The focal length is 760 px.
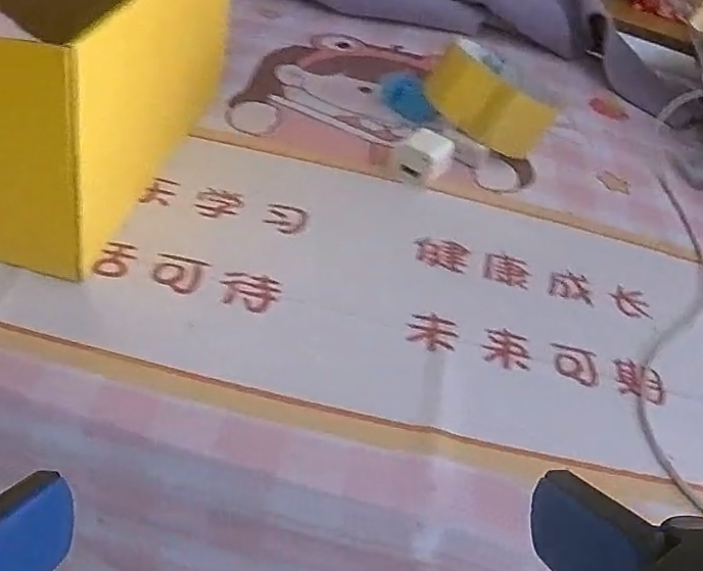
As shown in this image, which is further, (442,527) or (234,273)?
(234,273)

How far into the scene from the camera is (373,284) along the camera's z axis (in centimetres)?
37.5

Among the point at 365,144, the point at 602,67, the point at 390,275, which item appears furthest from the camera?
the point at 602,67

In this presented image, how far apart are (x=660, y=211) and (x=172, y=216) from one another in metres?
0.326

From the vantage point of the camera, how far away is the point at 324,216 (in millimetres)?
412

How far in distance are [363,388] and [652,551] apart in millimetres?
234

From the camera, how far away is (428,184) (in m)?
0.457

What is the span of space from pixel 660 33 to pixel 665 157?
243 millimetres

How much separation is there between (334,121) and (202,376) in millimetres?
243

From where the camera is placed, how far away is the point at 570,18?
2.212ft

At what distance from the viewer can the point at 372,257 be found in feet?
1.284

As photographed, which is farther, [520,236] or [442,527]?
[520,236]

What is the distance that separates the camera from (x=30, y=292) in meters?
0.325

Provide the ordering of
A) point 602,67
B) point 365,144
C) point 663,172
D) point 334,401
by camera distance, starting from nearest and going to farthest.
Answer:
point 334,401 → point 365,144 → point 663,172 → point 602,67

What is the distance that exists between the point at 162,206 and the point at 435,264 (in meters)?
0.146

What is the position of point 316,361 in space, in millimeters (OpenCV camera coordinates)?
(-15, 33, 330)

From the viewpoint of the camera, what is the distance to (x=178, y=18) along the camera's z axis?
0.369 m

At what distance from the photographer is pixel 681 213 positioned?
497mm

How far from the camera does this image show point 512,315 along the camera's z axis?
1.245 feet

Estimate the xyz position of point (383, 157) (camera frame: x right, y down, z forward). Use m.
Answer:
(0.020, -0.080, 0.474)

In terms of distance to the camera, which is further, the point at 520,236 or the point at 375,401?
the point at 520,236

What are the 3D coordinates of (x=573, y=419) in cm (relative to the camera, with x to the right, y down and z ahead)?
(10.1, 6.0, 33.2)

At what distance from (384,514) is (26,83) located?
0.217 metres
